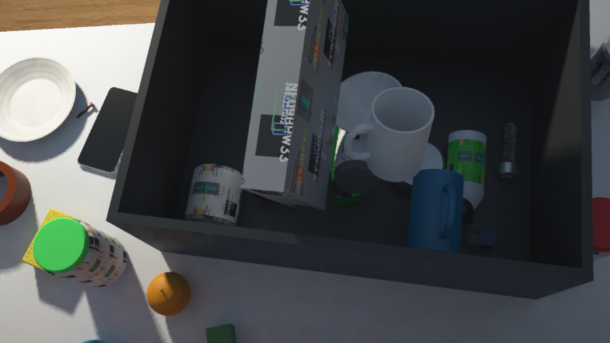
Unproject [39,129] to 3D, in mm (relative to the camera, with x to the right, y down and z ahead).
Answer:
(-476, -75, 1021)

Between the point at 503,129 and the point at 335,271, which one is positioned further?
the point at 503,129

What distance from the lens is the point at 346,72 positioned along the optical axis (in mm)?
1014

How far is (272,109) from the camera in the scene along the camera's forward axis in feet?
2.149

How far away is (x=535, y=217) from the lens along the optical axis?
876mm

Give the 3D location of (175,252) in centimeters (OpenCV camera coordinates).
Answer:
(-21.2, 13.3, 93.3)

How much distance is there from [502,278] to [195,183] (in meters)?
0.469

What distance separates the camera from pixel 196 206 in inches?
34.46

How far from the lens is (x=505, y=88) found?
38.57 inches

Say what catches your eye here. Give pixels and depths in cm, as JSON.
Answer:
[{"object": "mug", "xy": [389, 144], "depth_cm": 72.1}, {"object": "box", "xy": [296, 102], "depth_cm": 65.2}, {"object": "bottle", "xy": [468, 162], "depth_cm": 88.3}]

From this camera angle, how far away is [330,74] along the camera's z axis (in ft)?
2.570

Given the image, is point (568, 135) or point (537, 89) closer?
point (568, 135)

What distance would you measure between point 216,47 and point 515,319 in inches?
27.03

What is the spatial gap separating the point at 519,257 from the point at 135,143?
1.970 feet

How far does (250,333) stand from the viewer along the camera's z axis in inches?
35.01

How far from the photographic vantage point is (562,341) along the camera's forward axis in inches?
33.42

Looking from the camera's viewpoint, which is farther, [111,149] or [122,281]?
[111,149]

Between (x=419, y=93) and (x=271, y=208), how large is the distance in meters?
0.334
